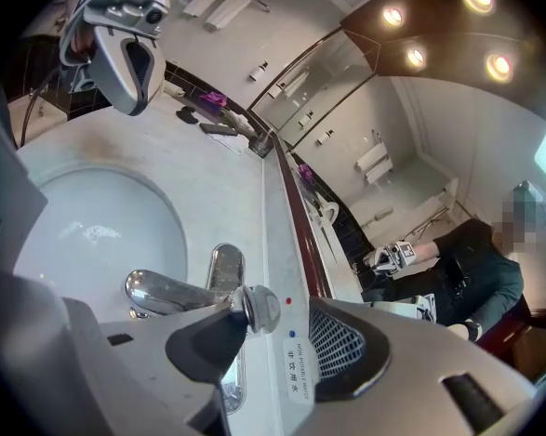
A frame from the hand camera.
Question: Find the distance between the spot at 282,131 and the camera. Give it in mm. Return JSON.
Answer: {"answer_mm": 1146}

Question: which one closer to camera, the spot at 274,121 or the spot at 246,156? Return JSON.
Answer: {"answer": "spot at 246,156"}

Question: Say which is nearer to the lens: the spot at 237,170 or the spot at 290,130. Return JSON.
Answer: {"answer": "spot at 237,170"}

